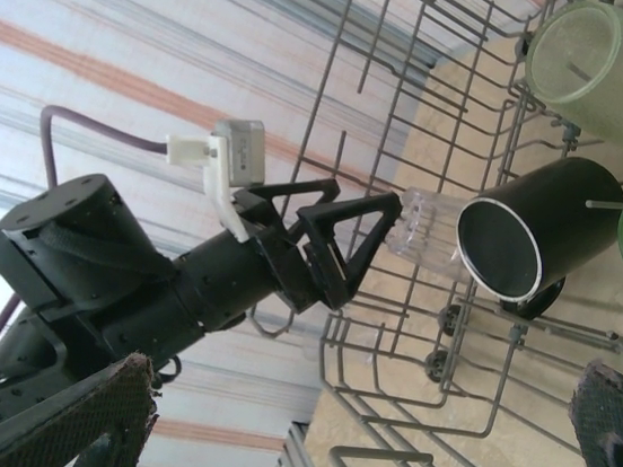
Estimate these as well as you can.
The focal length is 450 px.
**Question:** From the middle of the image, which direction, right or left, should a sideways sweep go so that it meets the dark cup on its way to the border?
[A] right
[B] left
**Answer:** [A] right

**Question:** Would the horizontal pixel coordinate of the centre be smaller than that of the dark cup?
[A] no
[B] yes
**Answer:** [B] yes

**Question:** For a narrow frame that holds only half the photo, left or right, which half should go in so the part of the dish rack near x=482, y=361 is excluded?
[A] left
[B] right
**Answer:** [A] left

